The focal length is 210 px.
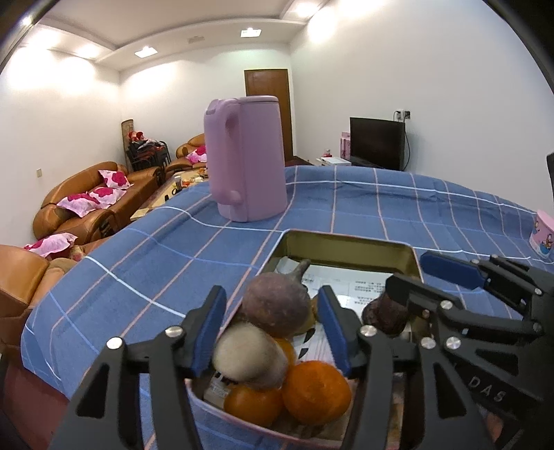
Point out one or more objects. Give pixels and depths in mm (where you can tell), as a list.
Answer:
- pink kettle (246, 162): 322 mm
- rectangular tin tray (350, 242): 226 mm
- pink printed cup (544, 235)
- pale fuzzy fruit (246, 352): 95 mm
- stem (301, 269): 149 mm
- dark brown ringed taro (384, 311): 147 mm

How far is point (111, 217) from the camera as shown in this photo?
1.57m

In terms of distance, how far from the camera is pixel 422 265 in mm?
136

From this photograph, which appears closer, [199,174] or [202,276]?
[202,276]

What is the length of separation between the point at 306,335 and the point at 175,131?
438.2 cm

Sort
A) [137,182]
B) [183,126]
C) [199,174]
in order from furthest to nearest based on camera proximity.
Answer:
[183,126] → [137,182] → [199,174]

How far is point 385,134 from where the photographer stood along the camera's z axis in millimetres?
1421

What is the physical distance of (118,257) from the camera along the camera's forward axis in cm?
24.7

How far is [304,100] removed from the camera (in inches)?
125.80

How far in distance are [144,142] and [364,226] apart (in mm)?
4047

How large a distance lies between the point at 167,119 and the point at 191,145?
2.909ft

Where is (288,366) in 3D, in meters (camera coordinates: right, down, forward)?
(0.011, 0.083, 0.117)

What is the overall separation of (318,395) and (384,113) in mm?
2138

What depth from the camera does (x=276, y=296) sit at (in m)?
0.13

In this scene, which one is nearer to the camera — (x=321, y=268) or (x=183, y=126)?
(x=321, y=268)

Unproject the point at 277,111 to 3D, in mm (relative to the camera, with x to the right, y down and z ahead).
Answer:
(11, -218, 322)

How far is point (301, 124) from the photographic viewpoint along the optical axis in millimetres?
3655

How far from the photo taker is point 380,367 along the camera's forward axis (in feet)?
0.18
